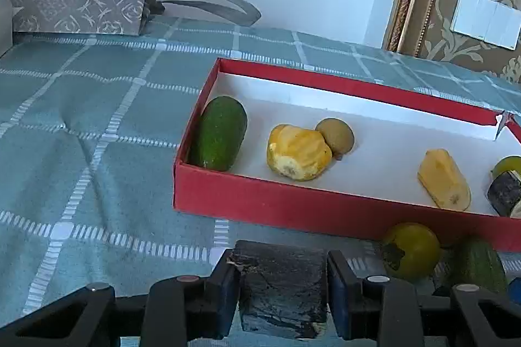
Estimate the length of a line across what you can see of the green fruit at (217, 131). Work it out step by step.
True span ≈ 3.2 cm
Endpoints: (197, 125), (242, 140)
Apparent span = √((242 − 197)² + (140 − 125)²) = 47 px
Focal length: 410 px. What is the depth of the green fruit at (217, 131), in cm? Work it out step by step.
Depth = focal length × true span ÷ apparent span = 410 × 3.2 ÷ 47 = 27.9 cm
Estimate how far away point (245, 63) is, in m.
0.37
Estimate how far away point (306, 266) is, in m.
0.13
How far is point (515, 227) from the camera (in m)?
0.24
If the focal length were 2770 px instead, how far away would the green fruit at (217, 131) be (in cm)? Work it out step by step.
Depth = focal length × true span ÷ apparent span = 2770 × 3.2 ÷ 47 = 188.6 cm
